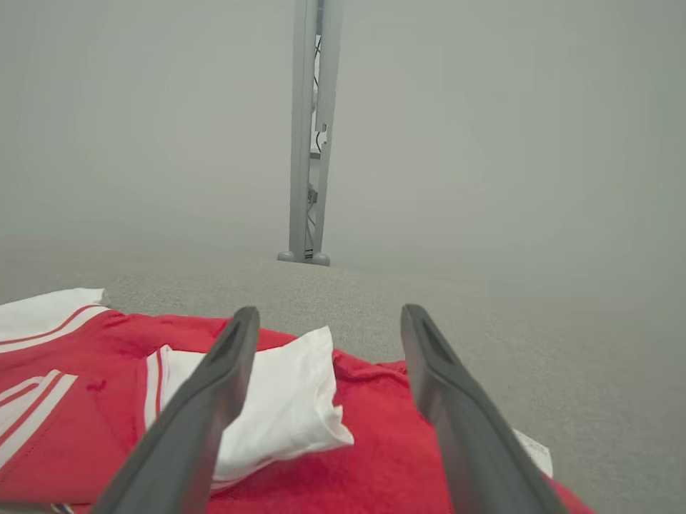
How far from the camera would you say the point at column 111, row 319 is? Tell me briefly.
Its depth is about 26.0 centimetres.
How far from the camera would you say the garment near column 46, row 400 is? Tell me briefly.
Its depth is about 18.1 centimetres.
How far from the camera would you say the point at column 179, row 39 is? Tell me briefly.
Its depth is about 61.1 centimetres.
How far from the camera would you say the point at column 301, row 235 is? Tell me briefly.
Its depth is about 75.0 centimetres.
